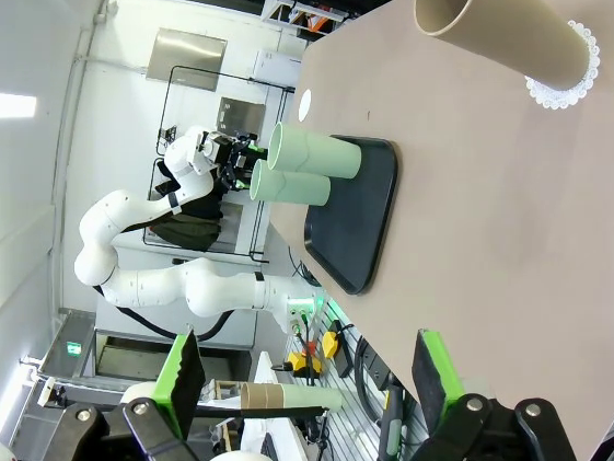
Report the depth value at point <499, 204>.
~38.9 centimeters.
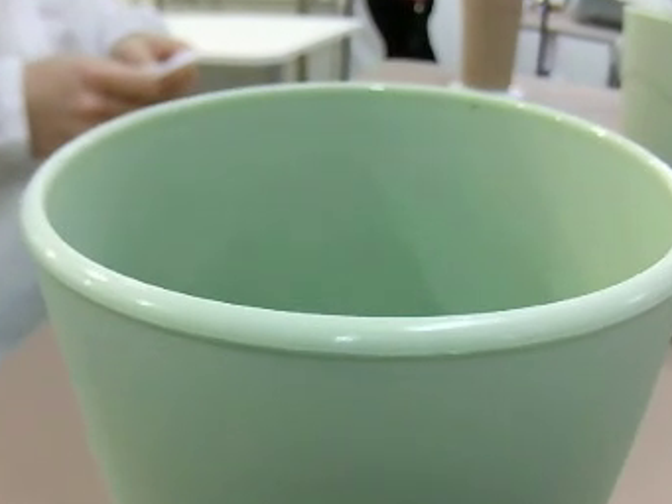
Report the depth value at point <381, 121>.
~11.7 centimeters.
